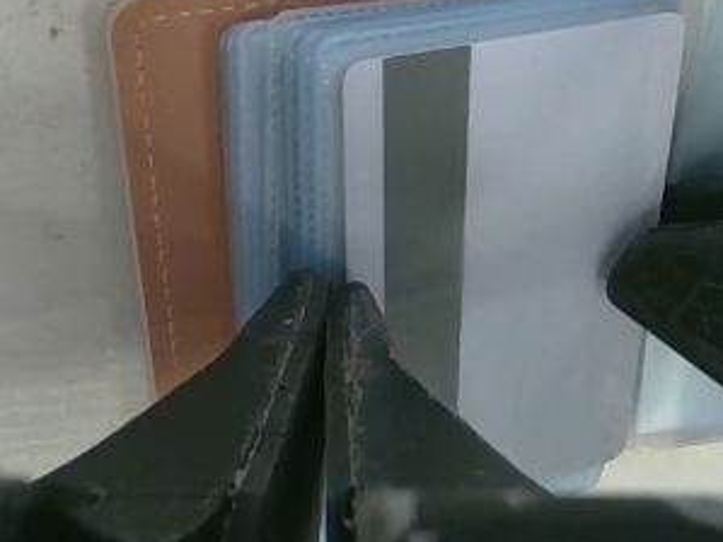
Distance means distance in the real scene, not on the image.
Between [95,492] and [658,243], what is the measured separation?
0.108 meters

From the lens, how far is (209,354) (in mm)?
162

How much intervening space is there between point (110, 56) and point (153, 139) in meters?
0.013

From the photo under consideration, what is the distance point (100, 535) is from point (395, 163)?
0.360ft

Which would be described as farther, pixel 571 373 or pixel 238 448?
pixel 571 373

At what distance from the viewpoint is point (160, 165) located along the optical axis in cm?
14.4

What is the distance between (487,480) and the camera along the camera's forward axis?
8.0 centimetres

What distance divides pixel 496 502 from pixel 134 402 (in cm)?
13.9

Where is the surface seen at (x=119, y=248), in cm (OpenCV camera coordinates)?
(-3.5, -0.3, 15.1)

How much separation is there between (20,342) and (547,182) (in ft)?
0.267

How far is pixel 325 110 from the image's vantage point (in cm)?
13.9

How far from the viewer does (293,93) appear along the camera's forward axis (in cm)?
14.0

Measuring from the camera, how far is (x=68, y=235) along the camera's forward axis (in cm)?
14.6

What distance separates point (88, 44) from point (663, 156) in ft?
0.294

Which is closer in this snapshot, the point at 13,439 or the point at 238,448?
the point at 238,448

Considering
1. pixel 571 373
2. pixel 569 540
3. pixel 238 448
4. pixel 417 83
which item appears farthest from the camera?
pixel 571 373

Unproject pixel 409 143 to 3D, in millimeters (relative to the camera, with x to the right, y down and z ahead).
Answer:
(7, -18, 146)

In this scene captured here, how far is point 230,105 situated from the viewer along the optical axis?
141 millimetres

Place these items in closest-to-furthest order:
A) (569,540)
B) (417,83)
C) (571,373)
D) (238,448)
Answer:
(569,540) < (238,448) < (417,83) < (571,373)

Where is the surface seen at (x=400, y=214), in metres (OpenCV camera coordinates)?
(0.006, -0.008, 0.151)

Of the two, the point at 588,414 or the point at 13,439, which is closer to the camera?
the point at 13,439

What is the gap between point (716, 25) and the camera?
162 mm

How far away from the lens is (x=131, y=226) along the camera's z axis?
5.85 inches
